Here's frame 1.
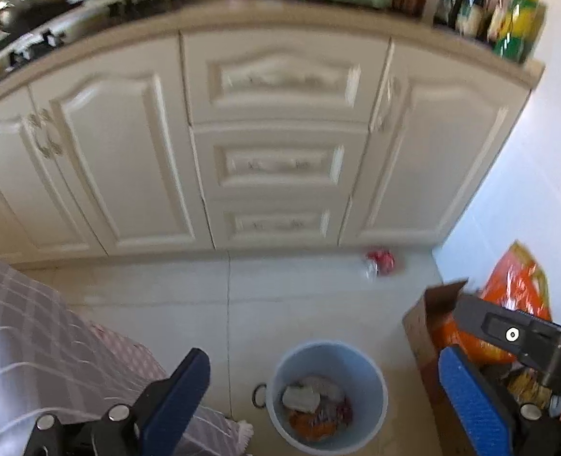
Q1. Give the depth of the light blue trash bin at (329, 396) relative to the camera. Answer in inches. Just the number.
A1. 27.3

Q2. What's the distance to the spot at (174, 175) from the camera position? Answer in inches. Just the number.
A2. 28.6

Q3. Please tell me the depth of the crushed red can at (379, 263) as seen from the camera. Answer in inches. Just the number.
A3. 39.3

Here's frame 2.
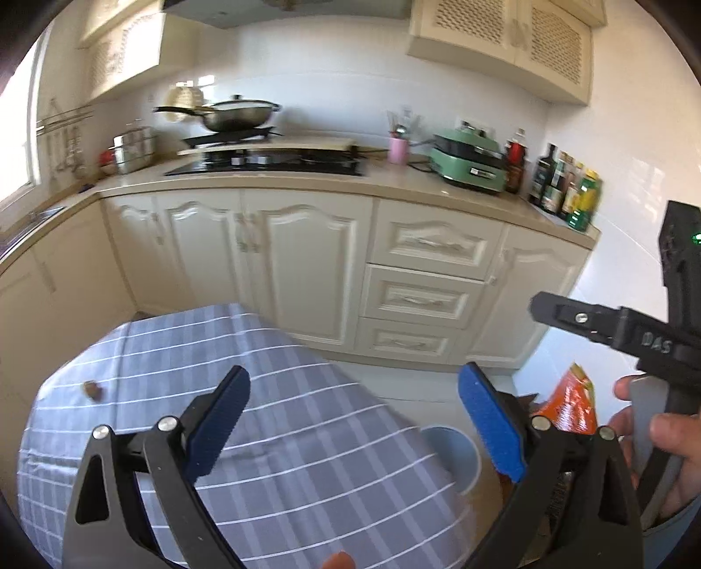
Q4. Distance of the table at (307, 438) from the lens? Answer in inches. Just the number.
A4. 9.3

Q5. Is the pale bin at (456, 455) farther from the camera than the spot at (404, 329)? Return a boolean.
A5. False

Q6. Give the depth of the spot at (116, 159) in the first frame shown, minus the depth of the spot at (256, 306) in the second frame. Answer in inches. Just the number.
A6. -14.4

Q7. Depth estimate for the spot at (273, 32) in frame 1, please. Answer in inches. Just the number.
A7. 18.7

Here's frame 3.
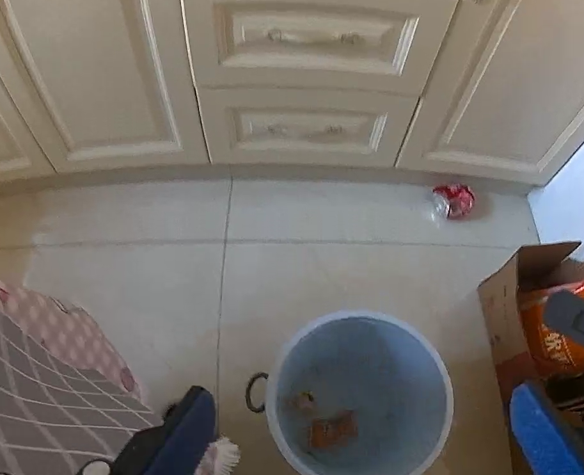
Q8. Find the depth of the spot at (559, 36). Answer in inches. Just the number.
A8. 19.0

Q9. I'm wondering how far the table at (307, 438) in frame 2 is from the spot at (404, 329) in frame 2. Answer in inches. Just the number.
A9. 32.1

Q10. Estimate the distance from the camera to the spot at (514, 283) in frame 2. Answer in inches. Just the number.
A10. 32.8

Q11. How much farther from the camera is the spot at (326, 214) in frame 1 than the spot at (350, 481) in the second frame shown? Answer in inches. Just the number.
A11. 26.3

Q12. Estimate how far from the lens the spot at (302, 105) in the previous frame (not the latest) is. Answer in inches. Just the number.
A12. 40.5

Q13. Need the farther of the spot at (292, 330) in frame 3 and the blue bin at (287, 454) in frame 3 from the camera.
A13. spot at (292, 330) in frame 3

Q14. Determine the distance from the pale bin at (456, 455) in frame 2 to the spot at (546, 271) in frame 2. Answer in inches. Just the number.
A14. 27.7

